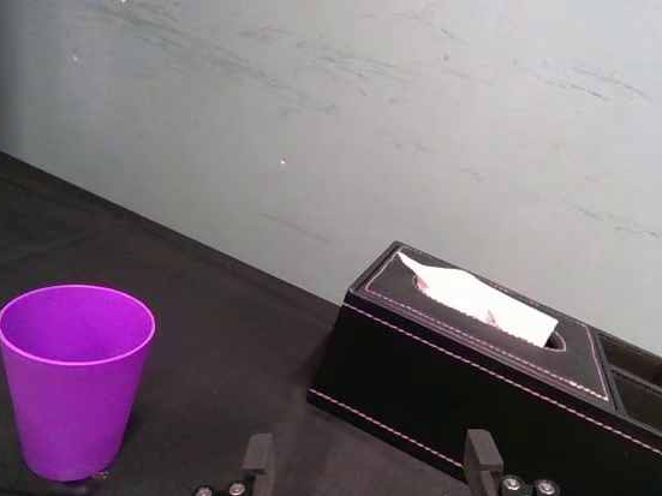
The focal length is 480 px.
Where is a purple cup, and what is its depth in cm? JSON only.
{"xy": [75, 341], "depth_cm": 24.6}
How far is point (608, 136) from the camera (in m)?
0.57
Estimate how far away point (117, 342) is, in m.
0.25
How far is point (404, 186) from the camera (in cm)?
66.7
